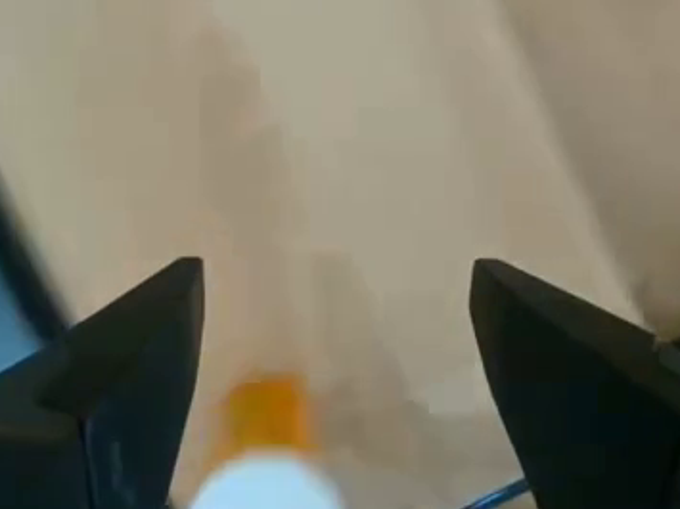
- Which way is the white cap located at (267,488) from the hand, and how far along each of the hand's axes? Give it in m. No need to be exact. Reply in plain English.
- 0.02 m to the left, 0.09 m down and 0.04 m forward from the fingertips.
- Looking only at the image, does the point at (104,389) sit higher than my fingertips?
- No.
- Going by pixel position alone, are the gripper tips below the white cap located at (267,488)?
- No.
